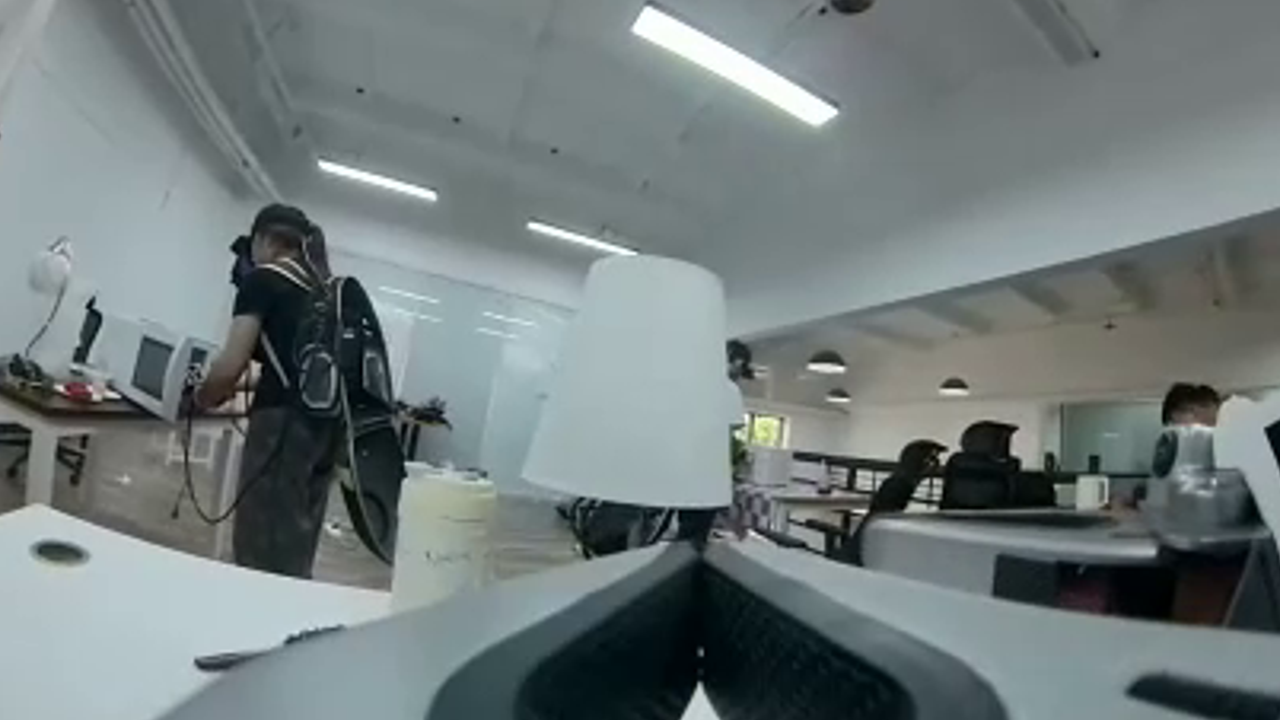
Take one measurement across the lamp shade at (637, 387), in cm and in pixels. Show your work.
Real size ~ 16.7 cm
Endpoints: (625, 500), (652, 257)
Size in pixels = sqrt((652 - 625)**2 + (500 - 257)**2) = 244 px
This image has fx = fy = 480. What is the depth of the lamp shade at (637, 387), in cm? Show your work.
Depth = focal length * real size / size in pixels = 480 * 16.7 / 244 = 32.9 cm
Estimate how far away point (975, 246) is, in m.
2.923
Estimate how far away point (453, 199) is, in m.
5.265
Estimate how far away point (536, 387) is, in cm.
544.0
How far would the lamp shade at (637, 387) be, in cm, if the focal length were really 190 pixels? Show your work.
Depth = focal length * real size / size in pixels = 190 * 16.7 / 244 = 13.0 cm
